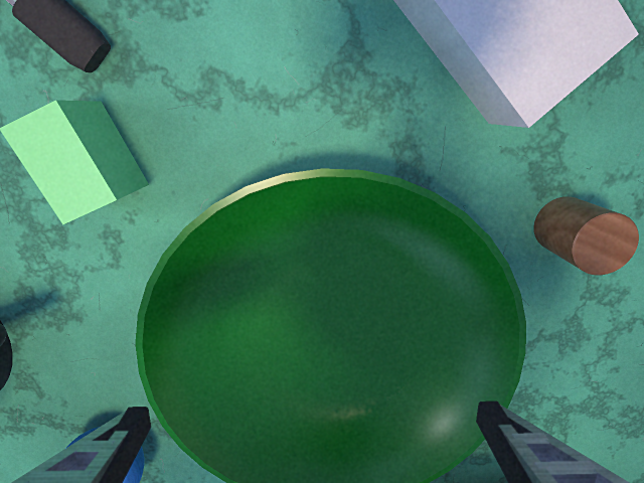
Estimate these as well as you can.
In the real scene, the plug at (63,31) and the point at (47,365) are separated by 16.9 centimeters, point to point.
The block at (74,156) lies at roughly 15.5 centimeters from the camera.
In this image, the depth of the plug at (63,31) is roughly 16.1 centimeters.
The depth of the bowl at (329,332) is 21.4 centimeters.
